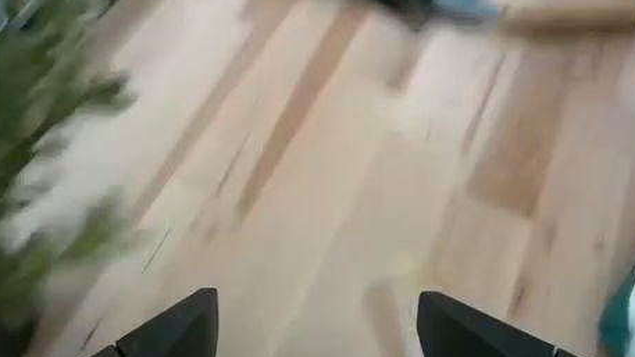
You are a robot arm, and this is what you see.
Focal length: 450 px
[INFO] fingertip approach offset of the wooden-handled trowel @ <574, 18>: 8.9 in
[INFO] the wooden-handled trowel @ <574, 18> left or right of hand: right
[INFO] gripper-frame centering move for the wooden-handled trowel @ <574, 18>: right 7.2 in, up 3.6 in
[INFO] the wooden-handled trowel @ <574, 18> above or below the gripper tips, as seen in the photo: above
